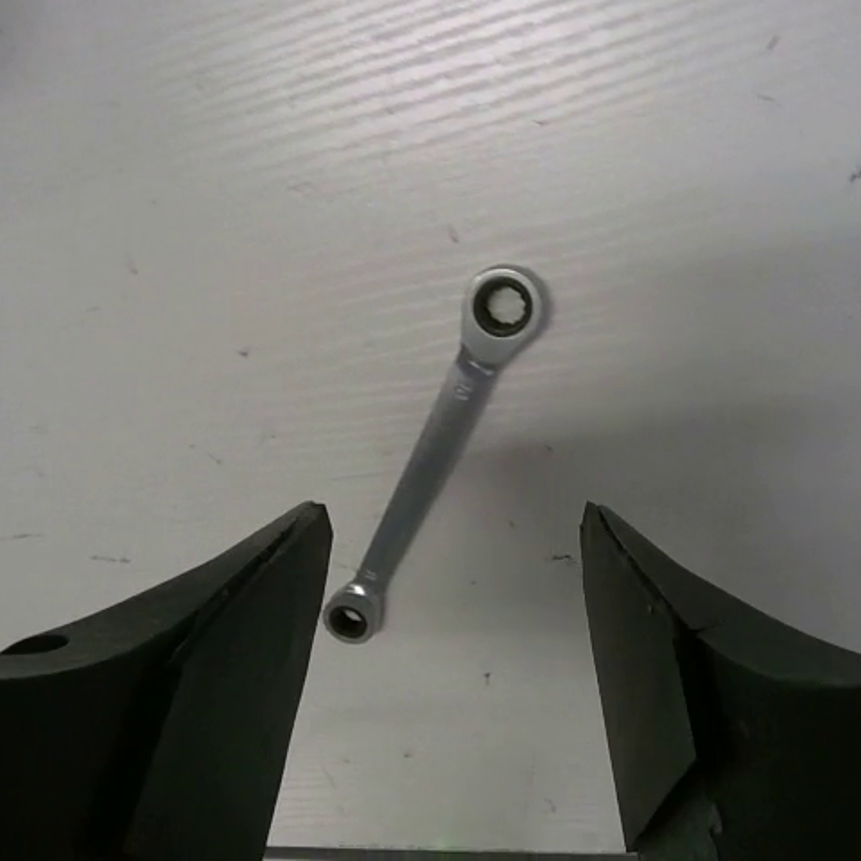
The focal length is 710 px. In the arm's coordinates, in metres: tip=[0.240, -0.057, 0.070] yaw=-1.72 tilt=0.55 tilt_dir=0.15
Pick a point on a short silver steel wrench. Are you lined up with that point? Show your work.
Short silver steel wrench: at (429, 458)
Where the gripper would land: (499, 423)
Offset right in the picture ≈ -0.021 m
Offset up in the picture ≈ -0.012 m
Picture right, in the arm's axes = (cos(yaw), sin(yaw)) = (cos(-1.72), sin(-1.72)) = (-0.149, -0.989)
Picture up, in the arm's axes = (-sin(yaw), cos(yaw)) = (0.989, -0.149)
Move = offset right * picture right + offset up * picture up = -0.021 * (-0.149, -0.989) + (-0.012) * (0.989, -0.149) = (-0.009, 0.023) m
Target = tip + move = (0.240, -0.057) + (-0.009, 0.023) = (0.231, -0.034) m
Length of the move = sqrt((-0.009)^2 + 0.023^2) = 0.025 m
Lined up (within 0.02 m)? 0.025 >= 0.02, so no
